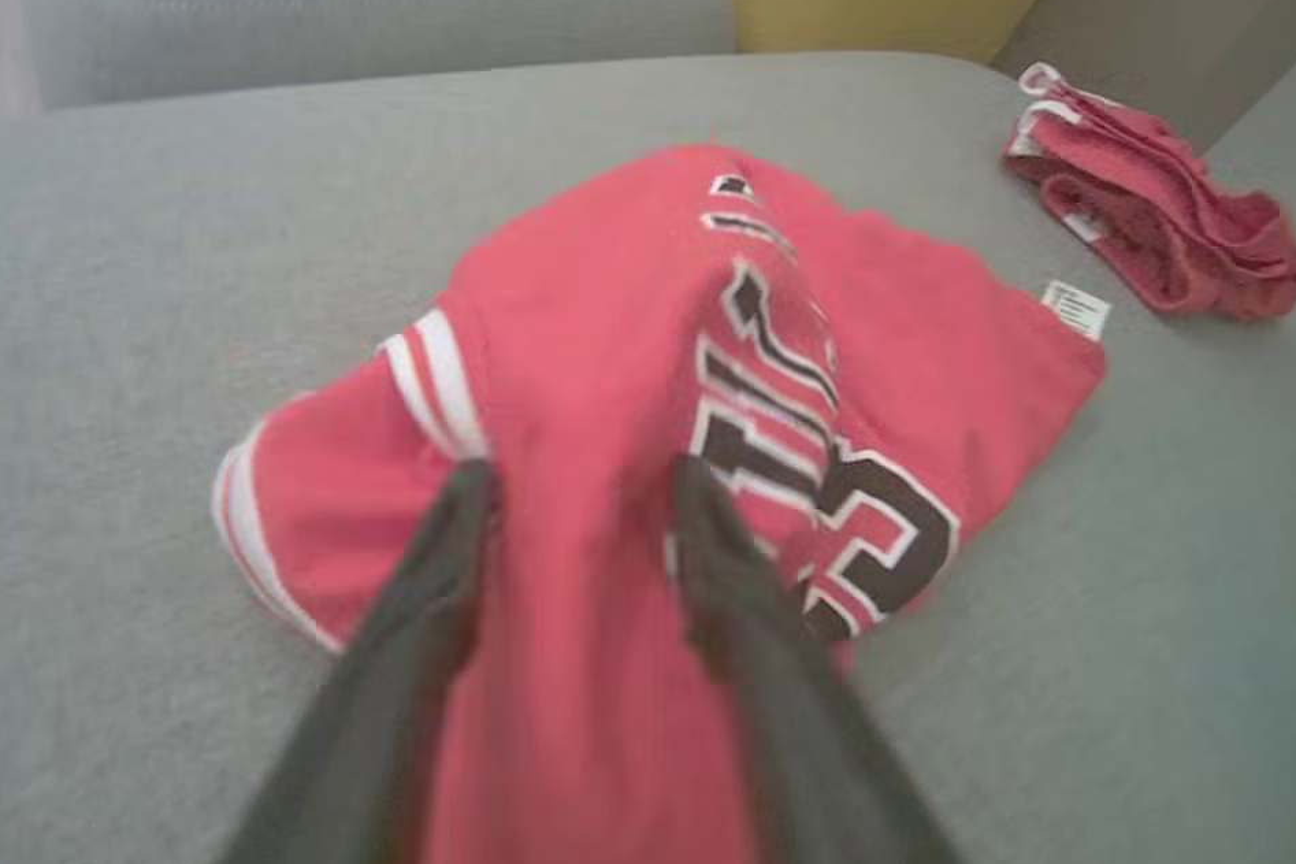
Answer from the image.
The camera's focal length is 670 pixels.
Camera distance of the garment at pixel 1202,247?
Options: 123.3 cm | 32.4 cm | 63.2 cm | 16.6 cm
32.4 cm
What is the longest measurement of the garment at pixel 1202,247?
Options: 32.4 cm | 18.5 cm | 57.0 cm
18.5 cm
